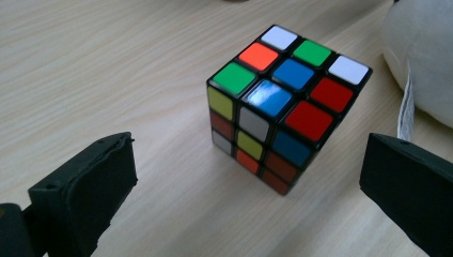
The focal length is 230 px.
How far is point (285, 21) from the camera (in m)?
0.221
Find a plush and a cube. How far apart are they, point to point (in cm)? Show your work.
Plush: pixel (417, 26), depth ≈ 13.5 cm
Cube: pixel (283, 91), depth ≈ 9.9 cm
Difference across the image ≈ 9.8 cm
Depth difference = 13.5 - 9.9 = 3.6 cm
Total distance = √(difference across the image² + depth difference²) = √(9.8² + 3.6²) = 10.4 cm
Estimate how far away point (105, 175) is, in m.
0.068
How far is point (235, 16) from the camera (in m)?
0.226
